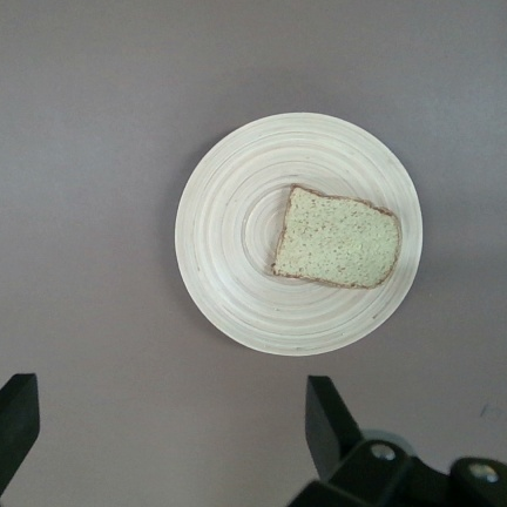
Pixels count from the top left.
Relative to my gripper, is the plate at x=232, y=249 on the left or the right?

right

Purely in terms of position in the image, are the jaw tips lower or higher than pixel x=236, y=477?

higher

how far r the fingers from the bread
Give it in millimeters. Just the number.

438

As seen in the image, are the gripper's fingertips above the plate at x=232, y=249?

no

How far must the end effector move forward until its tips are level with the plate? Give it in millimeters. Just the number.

424

